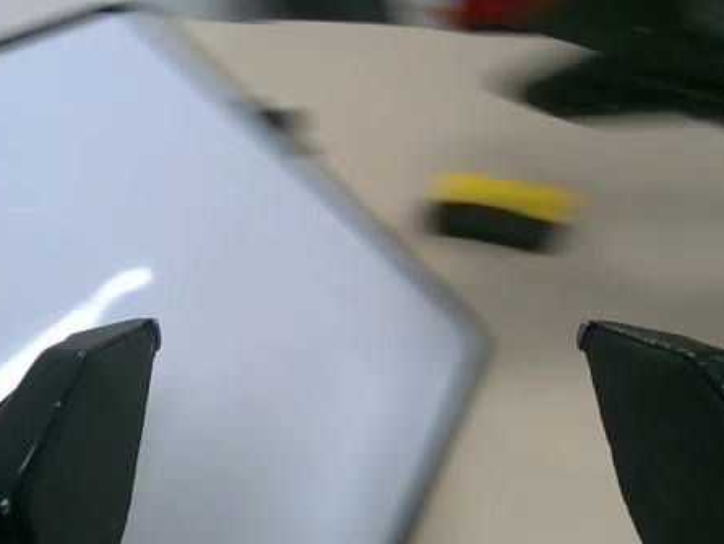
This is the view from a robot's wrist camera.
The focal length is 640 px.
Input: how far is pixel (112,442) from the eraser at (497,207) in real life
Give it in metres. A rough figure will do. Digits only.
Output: 0.30
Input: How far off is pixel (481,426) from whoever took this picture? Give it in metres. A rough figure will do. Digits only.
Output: 0.25
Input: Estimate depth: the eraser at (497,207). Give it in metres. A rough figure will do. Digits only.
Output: 0.35
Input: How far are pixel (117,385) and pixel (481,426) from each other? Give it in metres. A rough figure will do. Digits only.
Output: 0.19
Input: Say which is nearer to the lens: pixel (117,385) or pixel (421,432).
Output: pixel (117,385)
